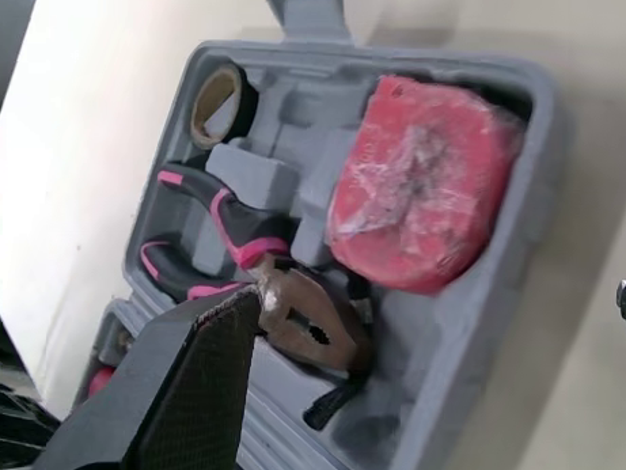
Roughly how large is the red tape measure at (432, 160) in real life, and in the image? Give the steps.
Actual size ≈ 5.3 cm
Edges: (383, 286), (461, 89)
Size in the image = sqrt((461 - 383)^2 + (286 - 89)^2) = 212 px
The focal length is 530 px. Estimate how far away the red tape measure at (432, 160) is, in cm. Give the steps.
Distance from the camera = focal length * actual size / size in the image = 530 * 5.3 / 212 = 13.2 cm
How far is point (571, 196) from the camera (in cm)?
12.5
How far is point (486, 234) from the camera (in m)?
0.128
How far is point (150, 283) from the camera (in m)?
0.243
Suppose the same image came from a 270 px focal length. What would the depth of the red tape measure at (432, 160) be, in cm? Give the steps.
Distance from the camera = focal length * actual size / size in the image = 270 * 5.3 / 212 = 6.8 cm
